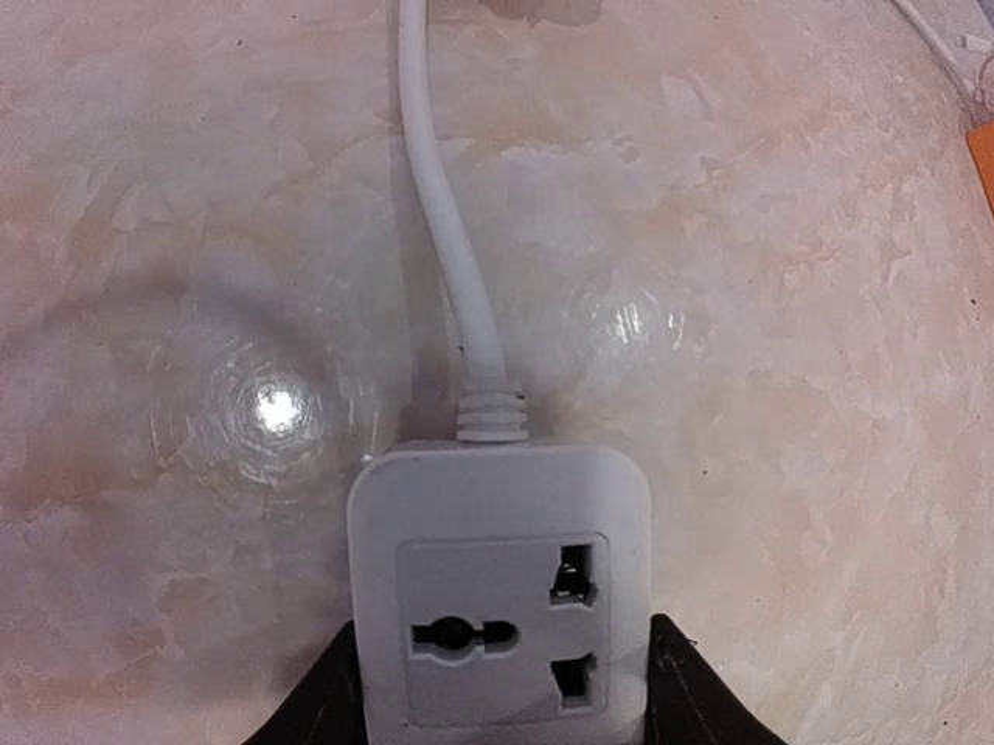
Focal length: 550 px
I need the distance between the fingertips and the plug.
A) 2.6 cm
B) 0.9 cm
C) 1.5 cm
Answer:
A
